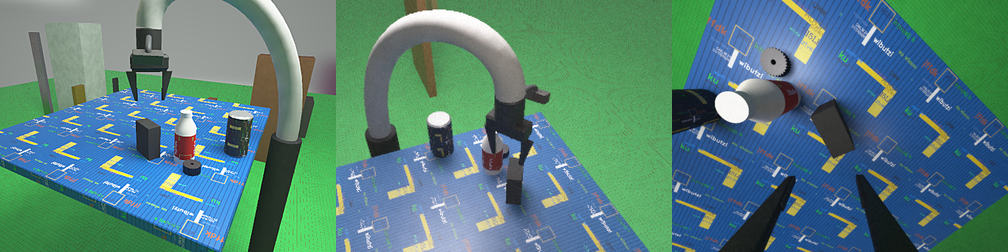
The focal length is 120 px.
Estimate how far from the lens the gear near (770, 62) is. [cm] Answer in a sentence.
I'd say 21.1cm.

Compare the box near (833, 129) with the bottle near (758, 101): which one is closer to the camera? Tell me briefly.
The bottle.

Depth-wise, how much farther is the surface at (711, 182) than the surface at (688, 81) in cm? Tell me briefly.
By about 7.2cm.

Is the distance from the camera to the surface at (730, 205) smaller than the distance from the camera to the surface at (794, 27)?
Nope.

